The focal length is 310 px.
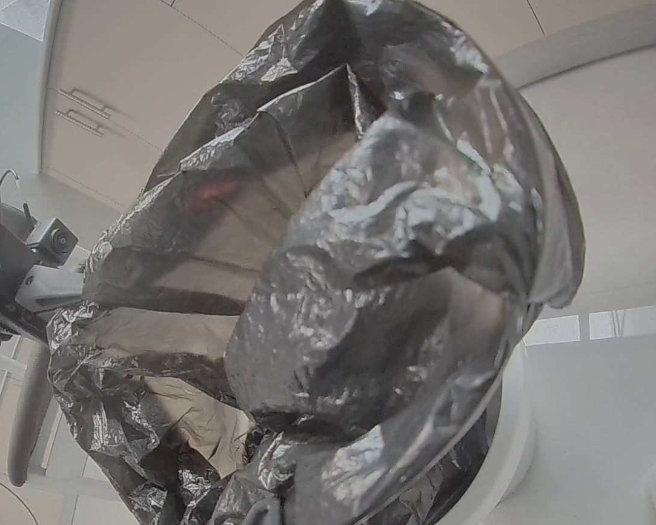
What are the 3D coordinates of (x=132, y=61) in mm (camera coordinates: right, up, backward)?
(-396, 462, -565)

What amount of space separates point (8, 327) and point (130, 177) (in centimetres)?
90.6

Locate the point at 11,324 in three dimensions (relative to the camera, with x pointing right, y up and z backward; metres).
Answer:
(-0.213, -0.029, -0.144)

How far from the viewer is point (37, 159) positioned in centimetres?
79.7

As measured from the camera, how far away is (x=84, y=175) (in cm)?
88.5

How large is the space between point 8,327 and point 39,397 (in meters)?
0.256

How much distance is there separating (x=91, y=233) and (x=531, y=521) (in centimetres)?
132.6

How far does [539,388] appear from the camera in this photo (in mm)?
319

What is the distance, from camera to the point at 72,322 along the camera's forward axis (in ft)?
0.433

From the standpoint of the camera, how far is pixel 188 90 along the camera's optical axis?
63.6cm

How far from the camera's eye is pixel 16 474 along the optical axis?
0.250 m

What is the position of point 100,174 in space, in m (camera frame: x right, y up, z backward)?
(-0.730, 0.330, -0.884)

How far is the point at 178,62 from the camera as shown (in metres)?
0.577

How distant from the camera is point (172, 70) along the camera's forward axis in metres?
0.592

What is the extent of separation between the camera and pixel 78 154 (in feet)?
2.631
